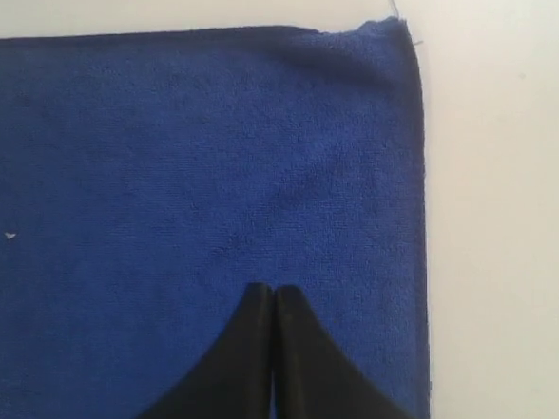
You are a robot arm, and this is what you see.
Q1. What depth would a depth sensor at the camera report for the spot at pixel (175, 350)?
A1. I'd estimate 22.4 centimeters.

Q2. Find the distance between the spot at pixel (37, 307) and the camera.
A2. The depth is 22.3 centimeters.

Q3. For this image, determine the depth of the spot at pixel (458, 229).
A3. Maybe 22.6 centimeters.

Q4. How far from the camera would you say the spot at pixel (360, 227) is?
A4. Roughly 22.6 centimeters.

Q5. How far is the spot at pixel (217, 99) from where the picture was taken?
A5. Estimated at 23.0 centimeters.

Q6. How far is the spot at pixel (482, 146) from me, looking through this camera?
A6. It's about 22.8 centimeters away.

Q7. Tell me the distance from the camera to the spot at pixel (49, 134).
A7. 22.7 centimeters, roughly.

